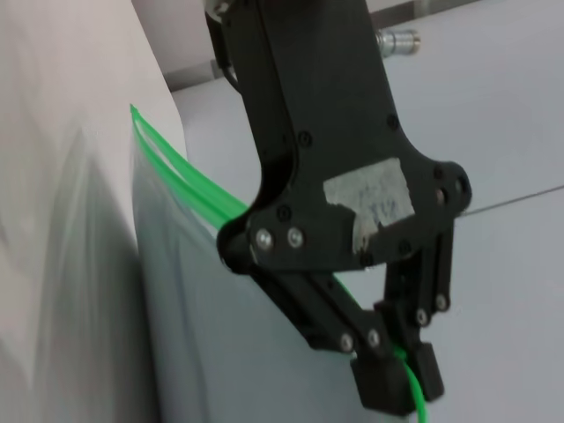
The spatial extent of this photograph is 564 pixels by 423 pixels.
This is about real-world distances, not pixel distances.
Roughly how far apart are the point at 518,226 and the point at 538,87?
0.779 ft

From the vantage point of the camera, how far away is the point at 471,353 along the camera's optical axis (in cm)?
48.3

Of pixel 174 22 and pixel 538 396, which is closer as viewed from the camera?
pixel 538 396

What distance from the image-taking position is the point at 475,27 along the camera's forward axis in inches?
32.44

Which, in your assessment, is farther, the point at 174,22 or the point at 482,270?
the point at 174,22

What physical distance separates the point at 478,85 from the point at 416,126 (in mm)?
110

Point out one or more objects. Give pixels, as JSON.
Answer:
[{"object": "zipper", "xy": [189, 189]}, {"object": "bag", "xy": [193, 327]}]

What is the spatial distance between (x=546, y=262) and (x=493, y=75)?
0.317 metres

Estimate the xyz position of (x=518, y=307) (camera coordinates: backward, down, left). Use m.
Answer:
(-0.505, 0.089, -0.216)

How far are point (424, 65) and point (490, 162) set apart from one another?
222 mm

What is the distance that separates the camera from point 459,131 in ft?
2.229

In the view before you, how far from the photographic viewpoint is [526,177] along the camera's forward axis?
607 millimetres

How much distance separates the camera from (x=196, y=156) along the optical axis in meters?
0.781

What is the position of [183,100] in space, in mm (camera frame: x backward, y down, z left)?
(-881, -184, 172)

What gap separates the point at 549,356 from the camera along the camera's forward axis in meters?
0.467

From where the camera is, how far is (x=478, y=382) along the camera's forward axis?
464mm

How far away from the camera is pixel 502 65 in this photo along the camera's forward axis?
0.748 m
